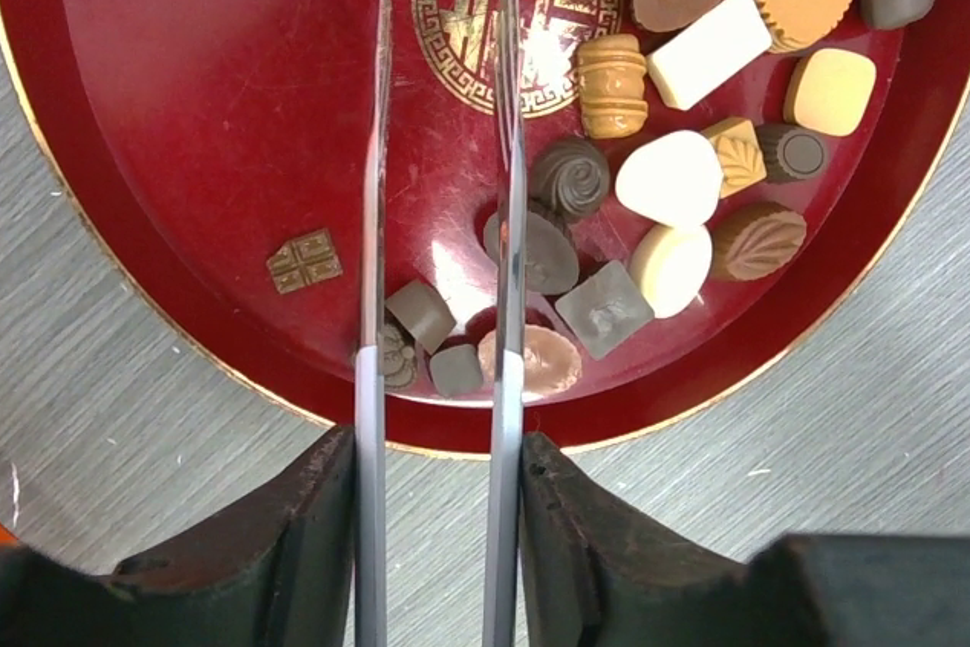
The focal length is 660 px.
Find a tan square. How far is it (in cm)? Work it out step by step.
Pixel: (730, 135)
Endpoints: (726, 119), (744, 187)
Apparent size = √((744 − 726)² + (187 − 119)²) = 70 px
True size ≈ 2.4 cm
Depth = focal length × true size ÷ apparent size = 660 × 2.4 ÷ 70 = 22.6 cm
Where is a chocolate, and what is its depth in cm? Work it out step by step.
Pixel: (758, 237)
Endpoints: (713, 241), (803, 241)
Apparent size = 803 − 713 = 90 px
True size ≈ 3.2 cm
Depth = focal length × true size ÷ apparent size = 660 × 3.2 ÷ 90 = 23.5 cm
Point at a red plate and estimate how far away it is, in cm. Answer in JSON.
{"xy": [195, 89], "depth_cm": 21.0}
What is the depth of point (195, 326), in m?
0.211
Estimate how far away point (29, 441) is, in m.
0.238
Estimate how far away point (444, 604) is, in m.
0.282
